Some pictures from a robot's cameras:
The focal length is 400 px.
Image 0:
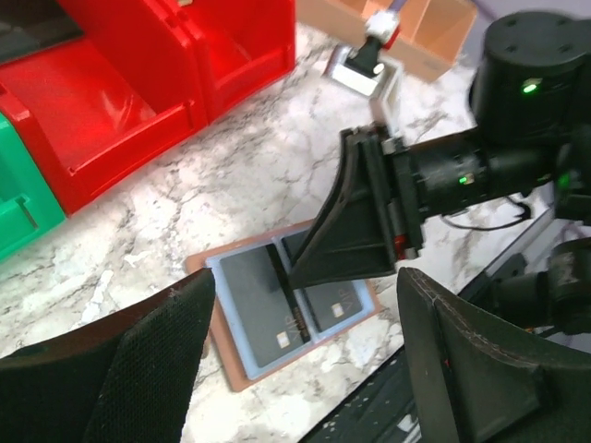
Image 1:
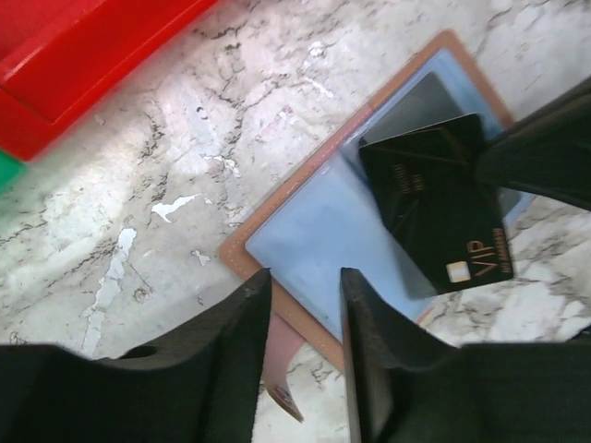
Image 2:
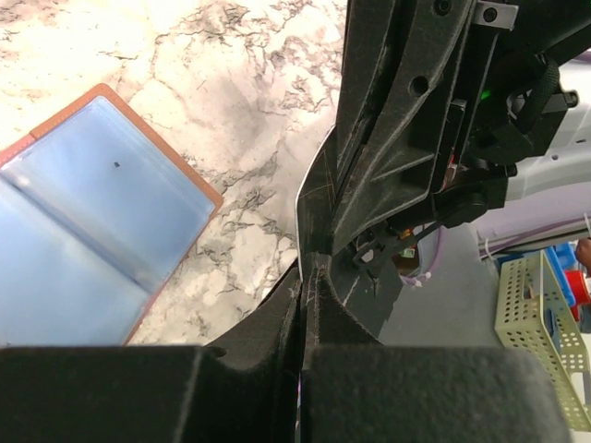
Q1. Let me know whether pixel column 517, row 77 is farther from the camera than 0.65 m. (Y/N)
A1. N

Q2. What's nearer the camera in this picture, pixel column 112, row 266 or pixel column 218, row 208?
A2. That's pixel column 112, row 266.

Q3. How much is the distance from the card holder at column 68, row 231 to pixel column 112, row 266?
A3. approx 0.027 m

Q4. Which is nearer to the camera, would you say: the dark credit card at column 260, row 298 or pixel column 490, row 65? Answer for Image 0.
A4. Pixel column 490, row 65 is closer.

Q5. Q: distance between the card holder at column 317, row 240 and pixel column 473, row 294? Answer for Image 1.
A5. Approximately 0.100 m.

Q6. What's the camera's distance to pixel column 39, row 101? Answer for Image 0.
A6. Depth: 0.282 m.

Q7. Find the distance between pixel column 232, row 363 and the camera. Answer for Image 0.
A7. Close to 0.289 m.

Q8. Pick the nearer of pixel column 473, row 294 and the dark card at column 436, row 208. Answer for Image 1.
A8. The nearer one is the dark card at column 436, row 208.

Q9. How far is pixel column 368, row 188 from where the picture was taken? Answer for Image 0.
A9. Roughly 0.270 m.

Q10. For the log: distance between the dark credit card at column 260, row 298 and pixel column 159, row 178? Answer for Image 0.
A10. roughly 0.119 m

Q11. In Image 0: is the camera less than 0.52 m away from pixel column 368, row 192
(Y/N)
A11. Y

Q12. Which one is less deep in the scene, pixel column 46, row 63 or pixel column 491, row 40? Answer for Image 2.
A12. It's pixel column 491, row 40.

